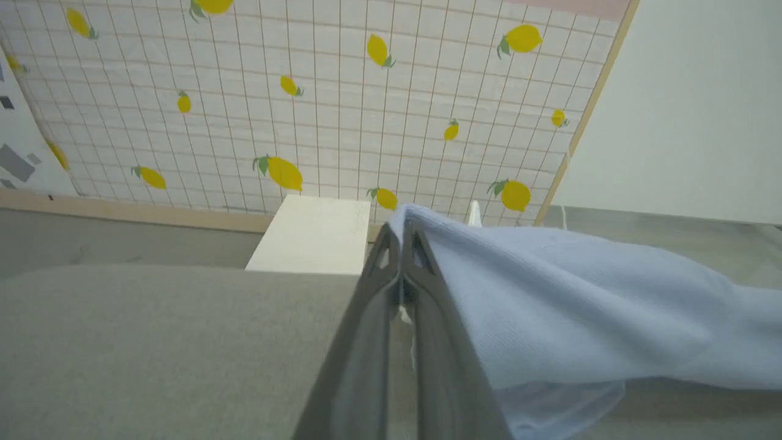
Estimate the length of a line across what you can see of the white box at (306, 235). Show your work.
Actual size ≈ 21.0 cm
Opposite edges: (265, 231), (367, 241)
Apparent size = √((367 − 265)² + (241 − 231)²) = 102 px
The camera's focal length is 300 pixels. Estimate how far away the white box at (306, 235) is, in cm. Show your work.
Depth = focal length × actual size / apparent size = 300 × 21.0 / 102 = 61.8 cm
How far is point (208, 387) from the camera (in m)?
0.18
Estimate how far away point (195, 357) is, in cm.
19.9
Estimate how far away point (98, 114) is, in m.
0.62
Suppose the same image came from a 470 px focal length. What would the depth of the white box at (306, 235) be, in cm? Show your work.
Depth = focal length × actual size / apparent size = 470 × 21.0 / 102 = 96.8 cm
